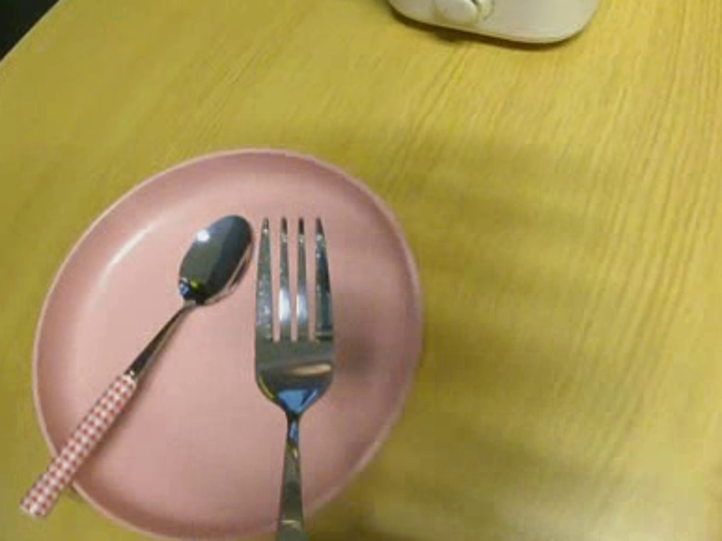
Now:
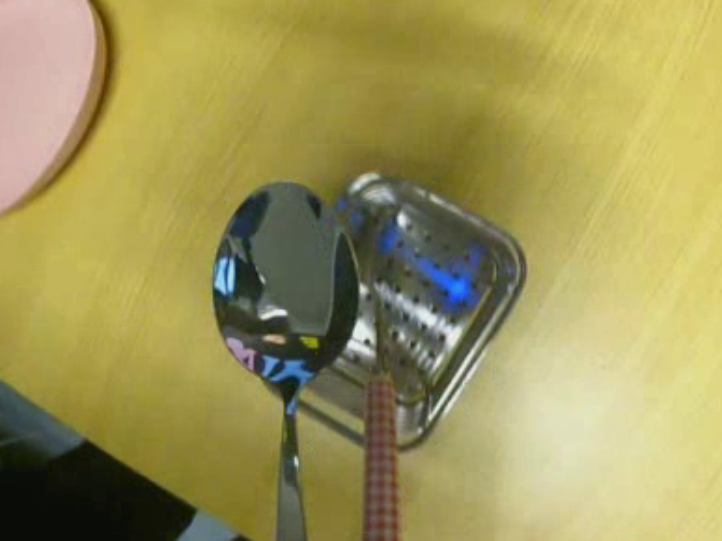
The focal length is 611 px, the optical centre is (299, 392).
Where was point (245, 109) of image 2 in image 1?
[625, 382]
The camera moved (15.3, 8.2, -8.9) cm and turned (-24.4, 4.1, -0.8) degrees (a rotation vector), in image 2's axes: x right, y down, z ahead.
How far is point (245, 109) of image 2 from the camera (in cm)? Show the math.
In image 1: (625, 382)
Lens distortion: too large to triangulate
Depth: about 31.0 cm
